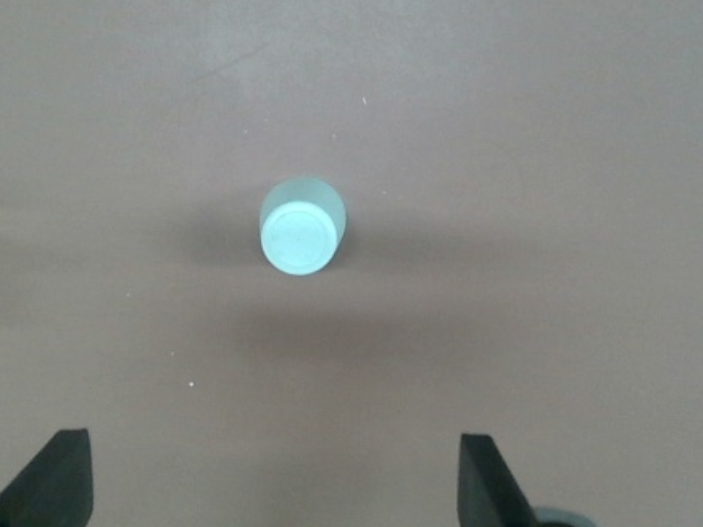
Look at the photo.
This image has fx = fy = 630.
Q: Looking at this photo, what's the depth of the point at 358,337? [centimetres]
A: 57.1 cm
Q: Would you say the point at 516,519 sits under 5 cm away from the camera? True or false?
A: false
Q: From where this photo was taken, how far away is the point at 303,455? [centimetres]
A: 59.7 cm
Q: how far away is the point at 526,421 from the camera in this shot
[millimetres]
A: 597 mm
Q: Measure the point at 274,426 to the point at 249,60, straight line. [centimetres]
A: 33.1 cm
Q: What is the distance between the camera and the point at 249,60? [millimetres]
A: 507 mm
